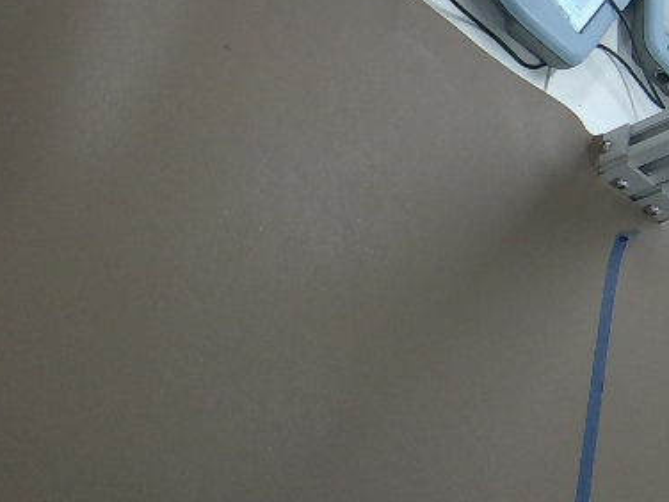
(1) how about the surface at (164, 15), is it farther than 9.8 inches from the camera
Solution: yes
(2) how about the surface at (50, 282), is it farther than 9 inches from the camera
Solution: yes
(3) how about the surface at (274, 294), is it farther than 9.4 inches from the camera
Solution: yes
(4) how about the surface at (401, 194), is it farther than 8 inches from the camera
Solution: yes
(5) how about the surface at (413, 296), is it farther than 40 inches from the camera
Solution: no
(6) how about the surface at (153, 378), is it farther than 23 inches from the camera
Solution: no
(7) What distance is the surface at (148, 369) from the camera at? (Unit: inches)
Solution: 13 inches
(8) Please estimate how far the surface at (153, 378) lies from the surface at (413, 296). (Unit: inches)
Solution: 6 inches
